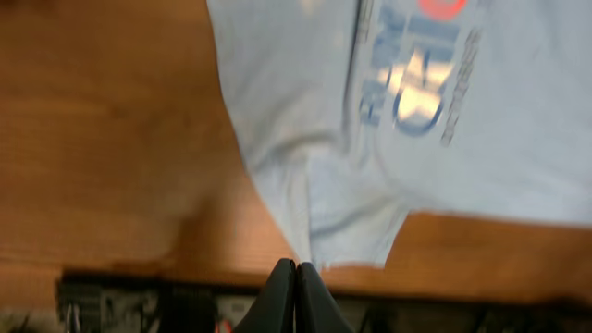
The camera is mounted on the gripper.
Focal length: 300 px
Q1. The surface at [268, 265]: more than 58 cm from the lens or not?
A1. No

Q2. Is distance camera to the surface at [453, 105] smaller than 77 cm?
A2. Yes

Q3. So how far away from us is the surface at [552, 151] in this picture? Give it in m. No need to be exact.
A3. 0.37 m

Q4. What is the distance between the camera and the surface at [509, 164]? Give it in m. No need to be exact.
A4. 0.37 m

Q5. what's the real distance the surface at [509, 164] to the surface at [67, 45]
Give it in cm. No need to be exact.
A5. 49 cm

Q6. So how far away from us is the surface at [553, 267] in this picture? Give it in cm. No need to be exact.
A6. 44 cm

